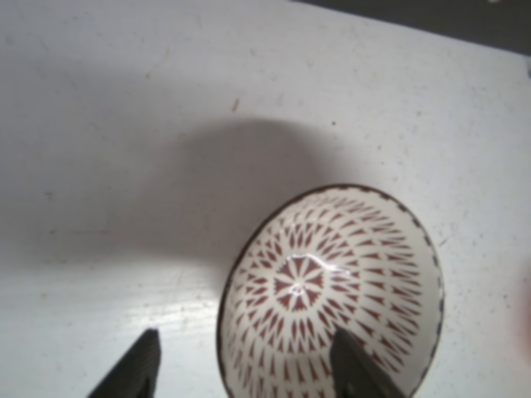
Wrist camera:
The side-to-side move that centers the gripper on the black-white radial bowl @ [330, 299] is 5.6 cm to the right.
